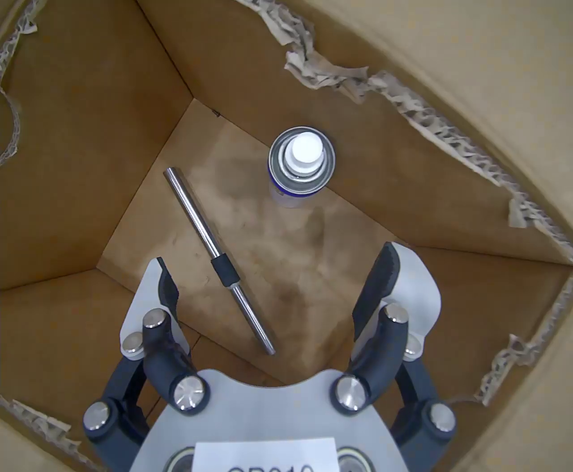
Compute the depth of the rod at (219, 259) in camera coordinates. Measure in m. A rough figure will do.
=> 0.22
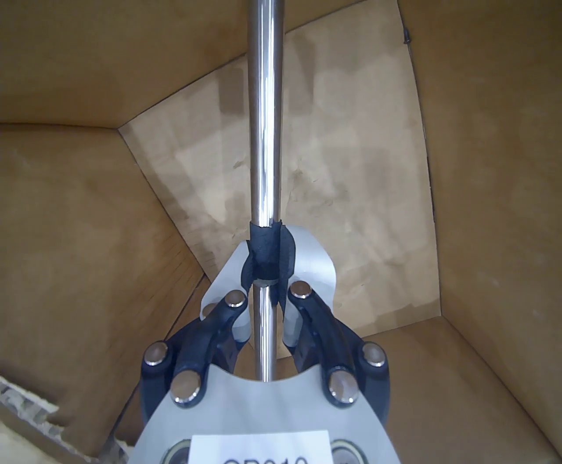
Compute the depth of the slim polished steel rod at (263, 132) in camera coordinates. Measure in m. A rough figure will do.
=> 0.10
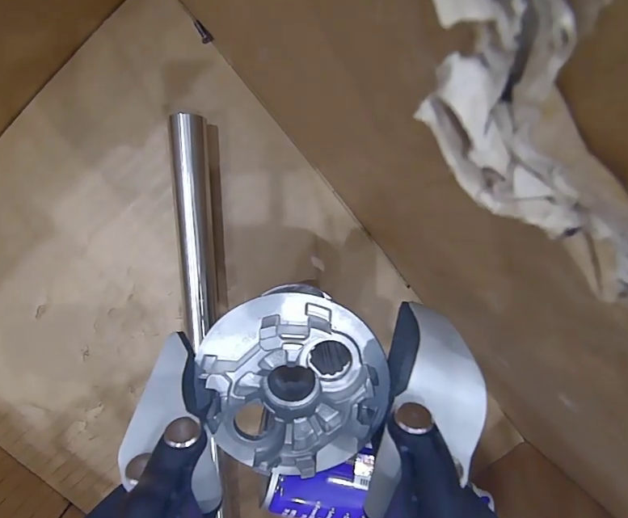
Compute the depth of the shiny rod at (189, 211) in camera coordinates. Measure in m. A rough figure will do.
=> 0.16
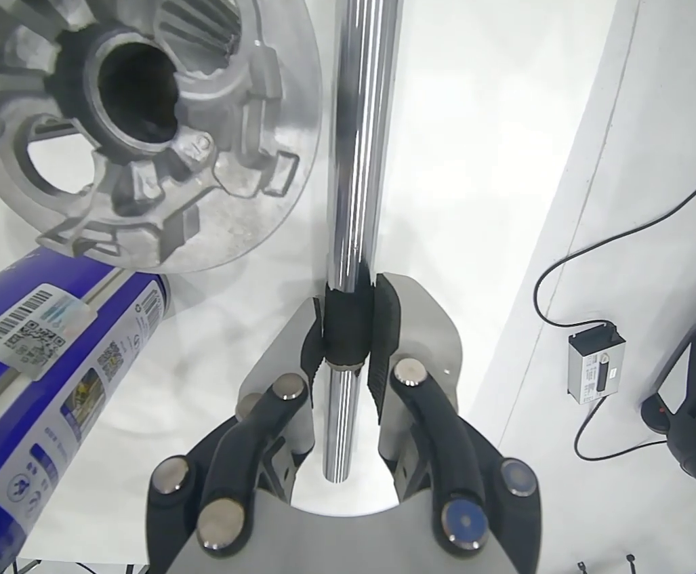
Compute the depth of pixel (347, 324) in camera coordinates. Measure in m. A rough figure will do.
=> 0.11
